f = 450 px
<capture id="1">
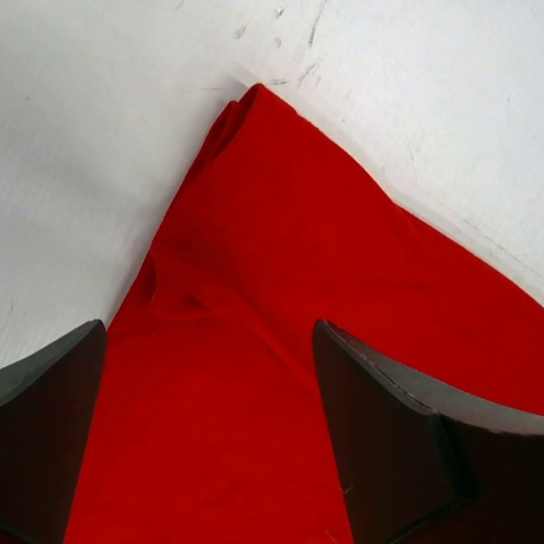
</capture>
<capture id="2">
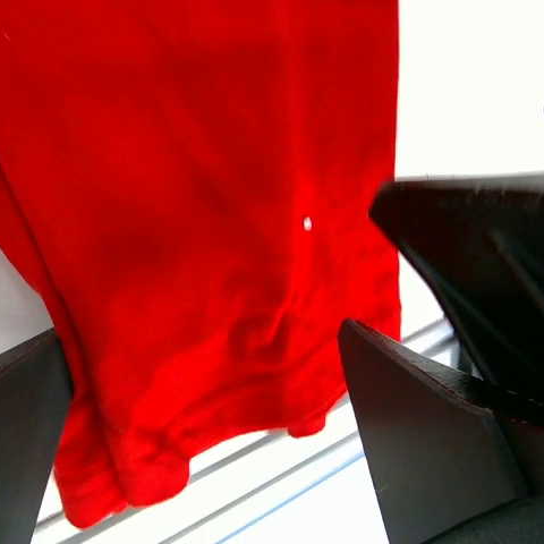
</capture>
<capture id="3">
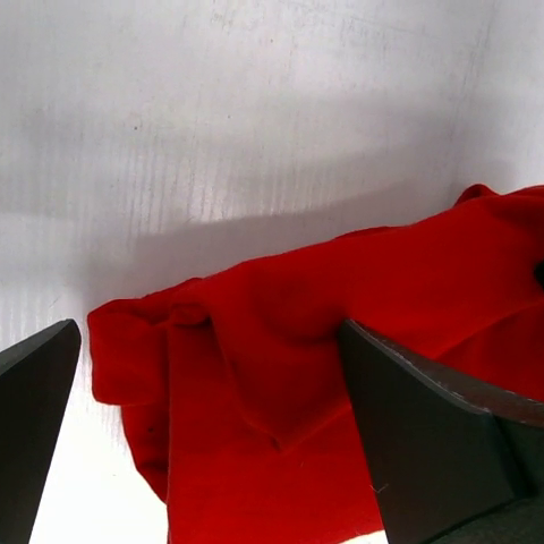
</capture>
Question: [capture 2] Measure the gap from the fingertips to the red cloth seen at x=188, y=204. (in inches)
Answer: 1.7 in

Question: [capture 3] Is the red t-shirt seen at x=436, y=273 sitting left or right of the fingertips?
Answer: right

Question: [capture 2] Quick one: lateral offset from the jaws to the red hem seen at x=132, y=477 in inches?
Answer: left: 1.1 in

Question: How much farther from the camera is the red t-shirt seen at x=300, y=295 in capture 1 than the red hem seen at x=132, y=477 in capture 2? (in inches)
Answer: 2.8 in

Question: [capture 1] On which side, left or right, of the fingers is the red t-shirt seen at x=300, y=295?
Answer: right

